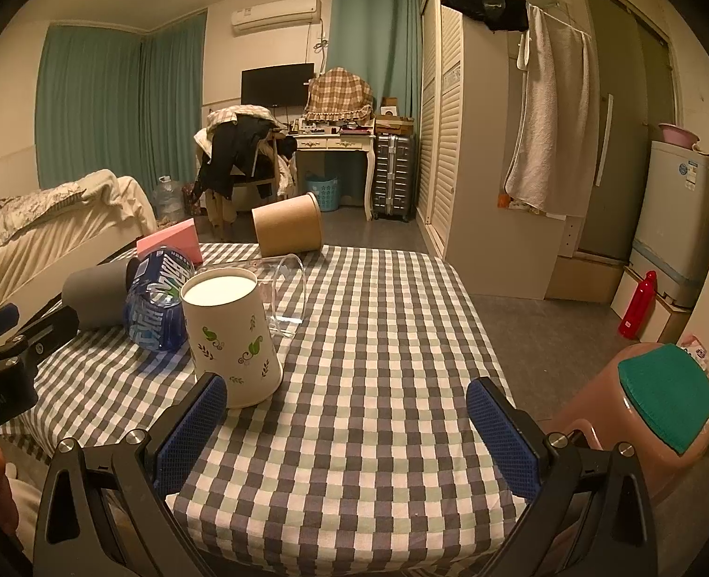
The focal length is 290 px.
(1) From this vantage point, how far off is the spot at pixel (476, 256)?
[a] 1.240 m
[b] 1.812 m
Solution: [a]
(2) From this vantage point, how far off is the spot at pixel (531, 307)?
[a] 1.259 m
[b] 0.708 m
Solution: [a]
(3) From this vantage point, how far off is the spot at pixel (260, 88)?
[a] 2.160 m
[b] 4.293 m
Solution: [a]
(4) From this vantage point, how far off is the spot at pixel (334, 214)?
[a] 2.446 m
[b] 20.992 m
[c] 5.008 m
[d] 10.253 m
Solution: [a]
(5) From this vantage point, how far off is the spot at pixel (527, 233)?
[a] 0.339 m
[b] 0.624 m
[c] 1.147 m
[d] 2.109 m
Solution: [c]
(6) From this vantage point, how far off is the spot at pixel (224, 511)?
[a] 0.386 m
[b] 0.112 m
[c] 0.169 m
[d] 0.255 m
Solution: [b]
